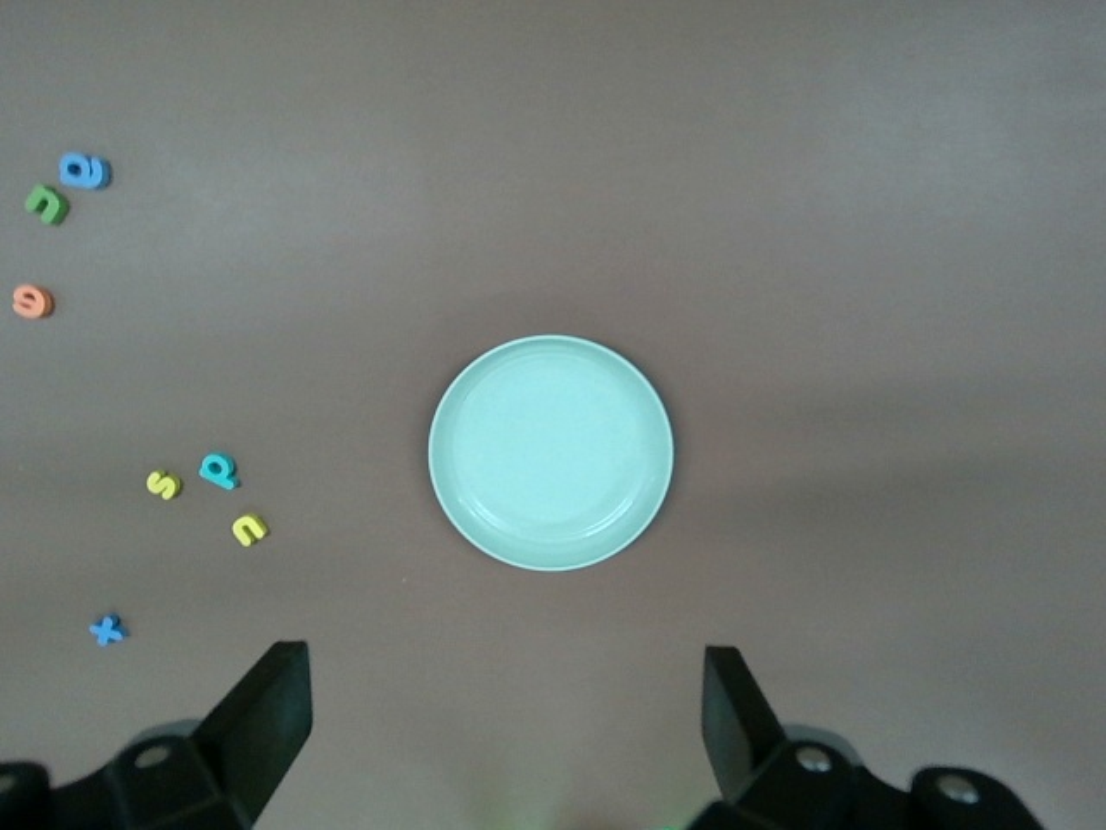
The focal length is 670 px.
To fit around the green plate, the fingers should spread 8 inches.
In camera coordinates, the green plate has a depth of 22 inches.
